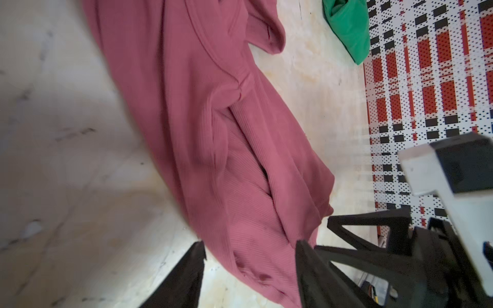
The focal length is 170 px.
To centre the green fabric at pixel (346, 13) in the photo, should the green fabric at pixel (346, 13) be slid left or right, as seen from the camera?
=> left
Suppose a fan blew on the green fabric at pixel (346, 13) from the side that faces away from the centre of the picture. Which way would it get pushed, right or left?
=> left
